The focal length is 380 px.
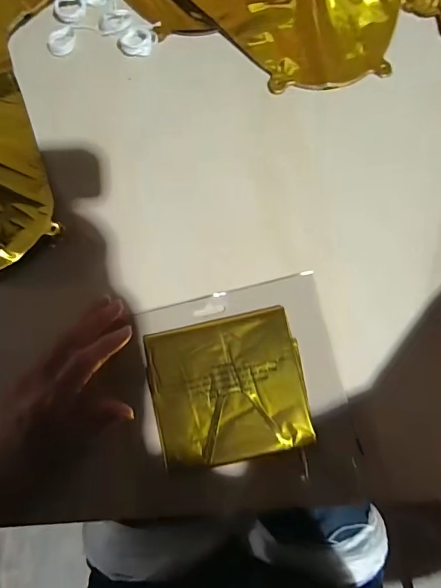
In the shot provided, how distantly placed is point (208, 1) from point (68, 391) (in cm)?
41.6

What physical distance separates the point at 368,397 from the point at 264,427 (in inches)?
3.71

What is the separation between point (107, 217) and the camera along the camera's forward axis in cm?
35.9

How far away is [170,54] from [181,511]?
439 millimetres

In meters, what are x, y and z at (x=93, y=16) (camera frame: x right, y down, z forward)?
(-0.135, -0.294, 0.386)

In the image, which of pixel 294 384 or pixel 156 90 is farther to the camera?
pixel 156 90

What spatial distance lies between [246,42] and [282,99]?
7.5cm

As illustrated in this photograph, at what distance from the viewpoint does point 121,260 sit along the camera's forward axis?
0.352m

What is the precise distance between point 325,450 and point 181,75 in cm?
38.4

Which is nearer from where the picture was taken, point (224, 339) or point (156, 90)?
point (224, 339)

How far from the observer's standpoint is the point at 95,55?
38.2 centimetres

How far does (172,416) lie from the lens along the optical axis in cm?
32.9

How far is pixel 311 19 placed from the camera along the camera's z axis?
39.5cm

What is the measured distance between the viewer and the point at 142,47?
38.3 cm

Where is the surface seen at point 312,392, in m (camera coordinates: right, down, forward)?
(0.078, 0.085, 0.339)

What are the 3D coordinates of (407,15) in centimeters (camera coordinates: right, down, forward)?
(19.1, -28.8, 40.3)

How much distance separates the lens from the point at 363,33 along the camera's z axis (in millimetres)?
391

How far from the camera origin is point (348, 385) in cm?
34.1

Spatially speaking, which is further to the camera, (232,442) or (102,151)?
(102,151)

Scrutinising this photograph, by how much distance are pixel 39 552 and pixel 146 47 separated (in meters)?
1.301

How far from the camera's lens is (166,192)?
0.366 m
